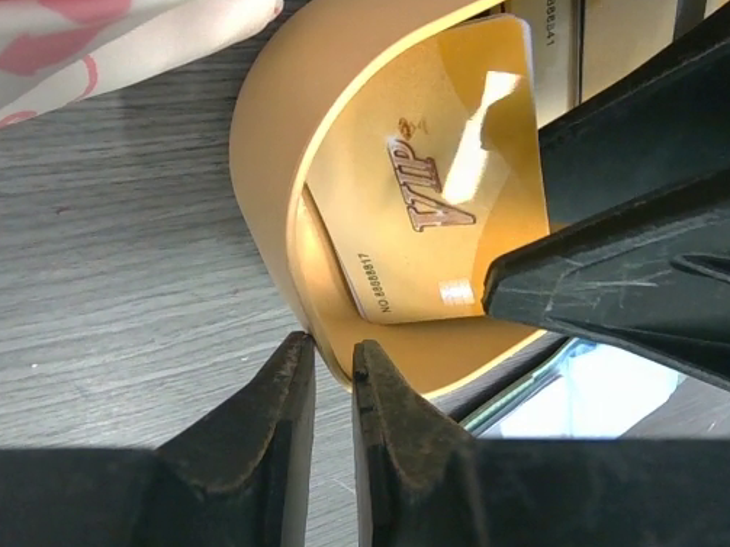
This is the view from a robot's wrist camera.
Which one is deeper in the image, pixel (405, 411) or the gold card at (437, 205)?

gold card at (437, 205)

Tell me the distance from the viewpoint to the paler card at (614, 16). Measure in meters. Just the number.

0.174

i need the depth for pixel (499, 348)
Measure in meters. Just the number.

0.180

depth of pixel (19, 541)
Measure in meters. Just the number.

0.030

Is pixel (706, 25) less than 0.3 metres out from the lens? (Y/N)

Y

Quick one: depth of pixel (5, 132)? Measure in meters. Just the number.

0.122

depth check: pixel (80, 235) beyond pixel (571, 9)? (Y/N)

N

